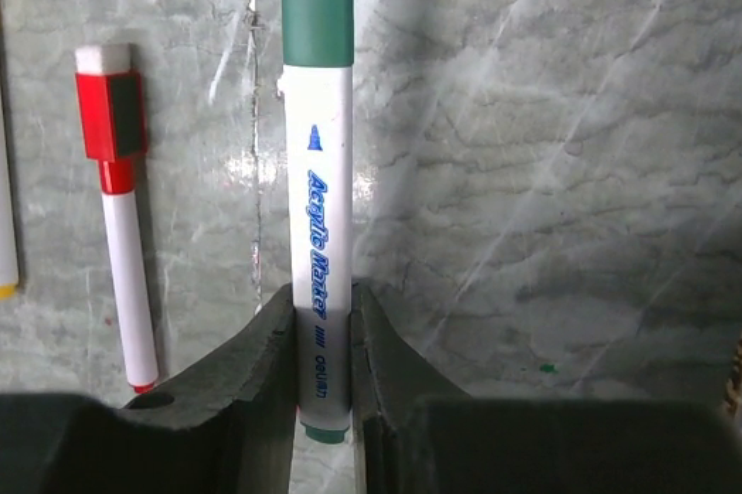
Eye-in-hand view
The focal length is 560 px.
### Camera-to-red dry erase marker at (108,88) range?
Approx. 14.4 cm

